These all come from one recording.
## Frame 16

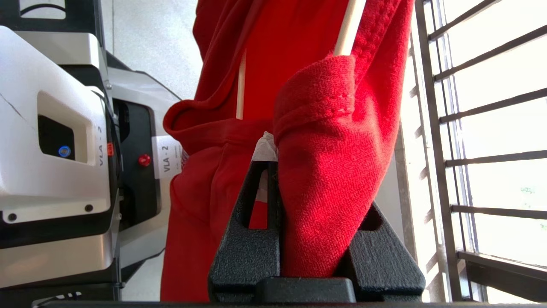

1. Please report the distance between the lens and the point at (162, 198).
Judging by eye, the point at (162, 198) is 700 millimeters from the camera.
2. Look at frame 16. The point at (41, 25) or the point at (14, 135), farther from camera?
Out of the point at (41, 25) and the point at (14, 135), the one further from the camera is the point at (41, 25).
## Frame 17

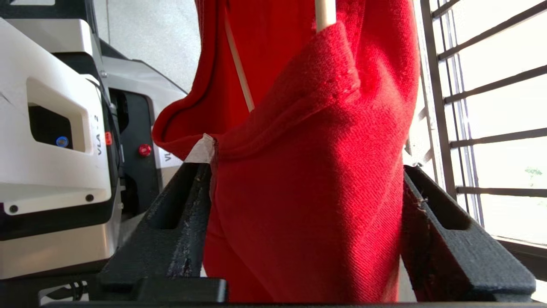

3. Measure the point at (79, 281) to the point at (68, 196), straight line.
The distance from the point at (79, 281) to the point at (68, 196) is 131 millimeters.
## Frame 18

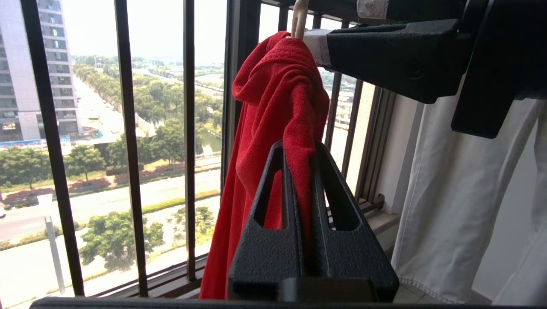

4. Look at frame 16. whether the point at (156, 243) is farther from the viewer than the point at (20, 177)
yes
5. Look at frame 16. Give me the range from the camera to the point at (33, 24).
The camera sees the point at (33, 24) at a depth of 463 millimeters.
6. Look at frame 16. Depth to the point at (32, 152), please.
The point at (32, 152) has a depth from the camera of 259 millimeters.
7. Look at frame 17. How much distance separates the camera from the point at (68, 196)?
Looking through the camera, the point at (68, 196) is about 420 millimeters away.
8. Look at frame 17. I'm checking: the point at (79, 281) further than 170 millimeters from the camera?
yes
